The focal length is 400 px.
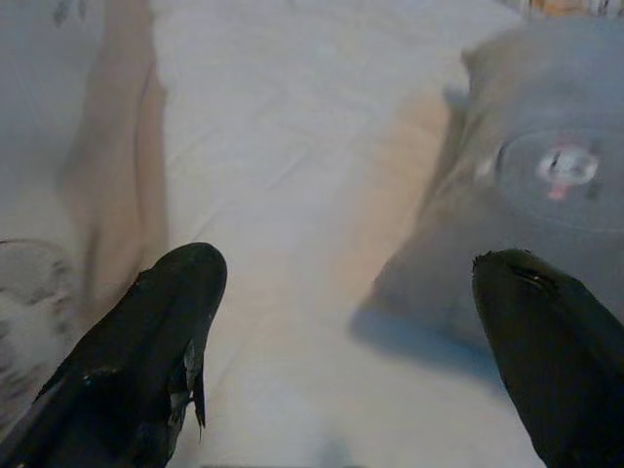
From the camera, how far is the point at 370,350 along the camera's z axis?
0.862 feet

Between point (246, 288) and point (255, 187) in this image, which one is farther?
point (255, 187)

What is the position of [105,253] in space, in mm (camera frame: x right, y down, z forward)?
(-138, 12, 263)

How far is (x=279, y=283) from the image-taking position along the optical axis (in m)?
0.30

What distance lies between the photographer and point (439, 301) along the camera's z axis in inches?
8.42

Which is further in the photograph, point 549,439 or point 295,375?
point 295,375

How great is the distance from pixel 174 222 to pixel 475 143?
9.40 inches

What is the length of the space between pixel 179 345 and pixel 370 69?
546 millimetres

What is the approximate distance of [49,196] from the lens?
0.729 ft

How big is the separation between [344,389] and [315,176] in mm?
203

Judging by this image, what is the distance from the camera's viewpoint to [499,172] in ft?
0.73

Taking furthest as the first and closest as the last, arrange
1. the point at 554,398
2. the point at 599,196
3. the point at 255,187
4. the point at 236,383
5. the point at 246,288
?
the point at 255,187, the point at 246,288, the point at 236,383, the point at 599,196, the point at 554,398

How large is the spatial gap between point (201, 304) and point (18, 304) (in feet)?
0.39

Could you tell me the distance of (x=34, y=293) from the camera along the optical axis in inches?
6.77

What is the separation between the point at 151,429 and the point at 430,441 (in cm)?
20.6

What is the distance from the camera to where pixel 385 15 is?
2.272ft

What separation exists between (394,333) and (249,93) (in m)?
0.34

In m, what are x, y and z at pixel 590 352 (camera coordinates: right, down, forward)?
(0.044, 0.019, 0.064)

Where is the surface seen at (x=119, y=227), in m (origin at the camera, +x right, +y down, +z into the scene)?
(-0.143, -0.005, 0.292)

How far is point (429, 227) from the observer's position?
9.57 inches

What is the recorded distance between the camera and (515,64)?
11.91 inches

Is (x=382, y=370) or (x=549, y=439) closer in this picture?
(x=549, y=439)

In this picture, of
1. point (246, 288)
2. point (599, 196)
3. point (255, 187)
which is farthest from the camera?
point (255, 187)
